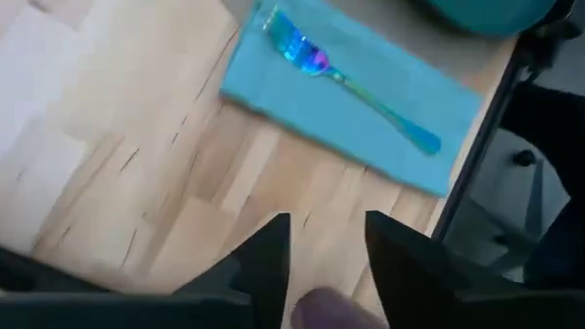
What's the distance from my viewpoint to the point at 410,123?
About 31.1 cm.

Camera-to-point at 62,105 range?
About 25.6 cm.

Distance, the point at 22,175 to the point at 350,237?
About 27.9 cm.

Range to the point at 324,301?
About 26.9 cm.

